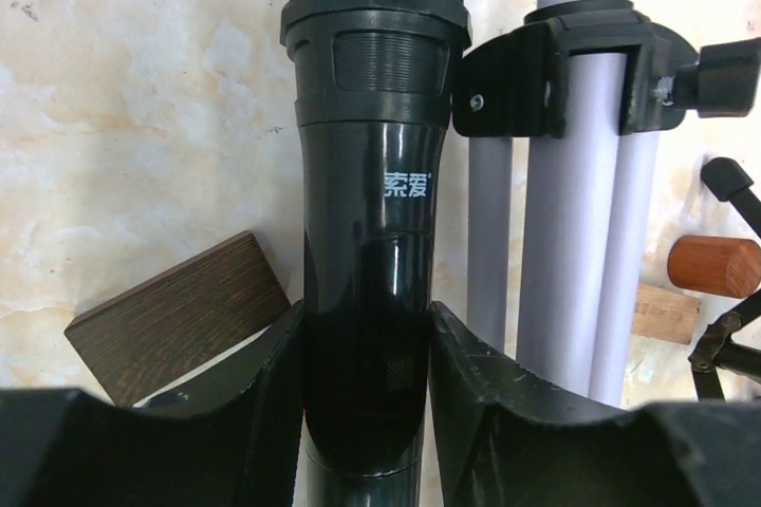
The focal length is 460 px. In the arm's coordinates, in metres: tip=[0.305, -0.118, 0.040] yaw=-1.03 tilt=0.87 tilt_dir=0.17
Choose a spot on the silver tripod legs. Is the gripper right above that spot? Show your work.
Silver tripod legs: at (564, 210)
Where the gripper would land: (368, 312)
Gap right in the picture ~ 0.025 m
Gap up in the picture ~ 0.033 m
Picture right, in the arm's axes = (cos(yaw), sin(yaw)) = (cos(-1.03), sin(-1.03)) = (0.515, -0.857)
Picture up, in the arm's axes = (-sin(yaw), cos(yaw)) = (0.857, 0.515)
Move = gap right * picture right + gap up * picture up = 0.025 * (0.515, -0.857) + 0.033 * (0.857, 0.515) = (0.041, -0.004) m
New position = tip + move = (0.305, -0.118) + (0.041, -0.004) = (0.346, -0.122) m
Length of the move = sqrt(0.041**2 + (-0.004)**2) = 0.041 m
Lined up (within 0.02 m)? 0.041 >= 0.02, so no
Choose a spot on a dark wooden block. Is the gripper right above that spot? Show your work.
Dark wooden block: at (178, 317)
Where the gripper would land: (368, 312)
Gap right in the picture ~ -0.057 m
Gap up in the picture ~ 0.000 m
Picture right, in the arm's axes = (cos(yaw), sin(yaw)) = (cos(-1.03), sin(-1.03)) = (0.515, -0.857)
Picture up, in the arm's axes = (-sin(yaw), cos(yaw)) = (0.857, 0.515)
Move = gap right * picture right + gap up * picture up = -0.057 * (0.515, -0.857) + 0.000 * (0.857, 0.515) = (-0.029, 0.049) m
New position = tip + move = (0.305, -0.118) + (-0.029, 0.049) = (0.276, -0.069) m
Length of the move = sqrt((-0.029)**2 + 0.049**2) = 0.057 m
Lined up (within 0.02 m)? 0.057 >= 0.02, so no
